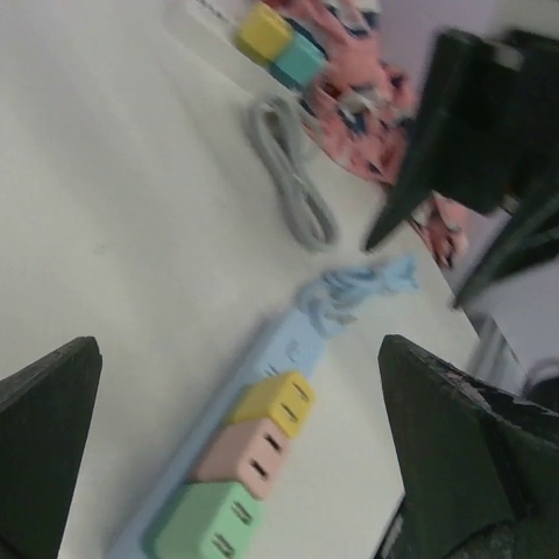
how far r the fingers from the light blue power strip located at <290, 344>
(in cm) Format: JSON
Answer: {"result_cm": 24.0}
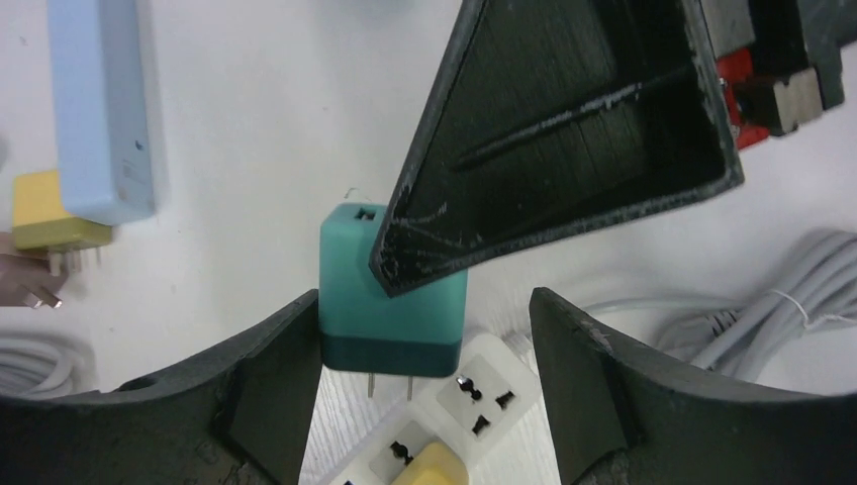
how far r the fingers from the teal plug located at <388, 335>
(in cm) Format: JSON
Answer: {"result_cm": 3.2}
